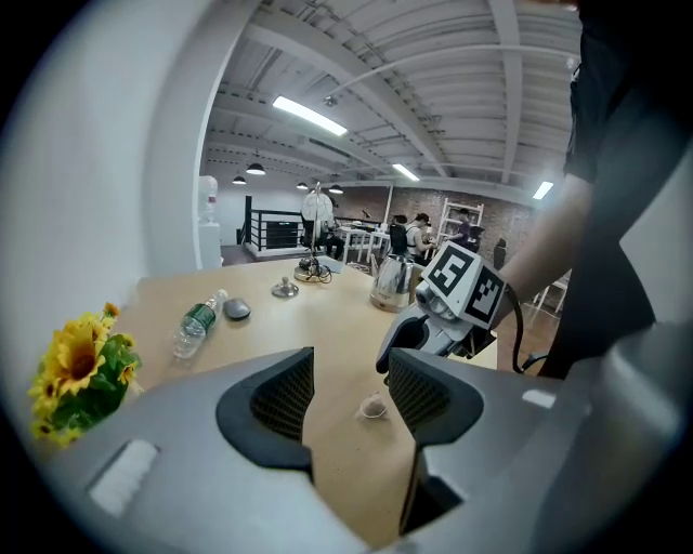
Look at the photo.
what is distance between point [245, 229] and point [367, 206]
(A) 6.2 ft (B) 12.7 ft (C) 3.1 ft (D) 1.5 ft
(B) 12.7 ft
Estimate depth: point [324, 393].
(A) 0.4 ft (B) 1.6 ft (C) 0.8 ft (D) 0.2 ft
(C) 0.8 ft
I'd like to know the distance between point [267, 332] and point [371, 329].
(A) 0.9 ft (B) 0.5 ft
(A) 0.9 ft
How far into the scene is point [245, 229], counting from the camera?
(A) 25.2 ft (B) 12.2 ft (C) 5.9 ft (D) 52.2 ft
(B) 12.2 ft
Depth to point [406, 144], please.
(A) 5.0 ft (B) 10.2 ft (C) 7.1 ft
(B) 10.2 ft
Which object lies further away from the lens, point [371, 329] or point [367, 206]?
(A) point [367, 206] (B) point [371, 329]
(A) point [367, 206]
Depth-wise, which is further back, point [236, 174] or point [267, 332]?
(A) point [267, 332] (B) point [236, 174]
(B) point [236, 174]
Let me check the distance from point [324, 393] to point [406, 144].
(A) 5.6 ft (B) 9.1 ft (C) 14.8 ft
(C) 14.8 ft
